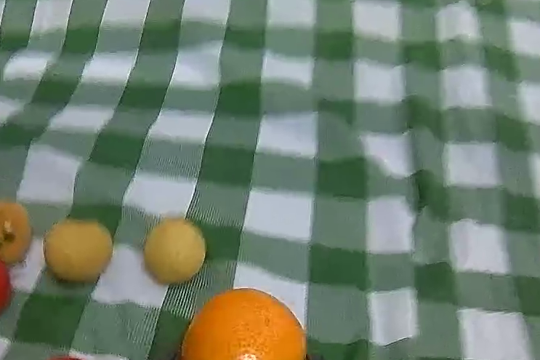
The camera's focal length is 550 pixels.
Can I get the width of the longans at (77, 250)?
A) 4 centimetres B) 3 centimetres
B
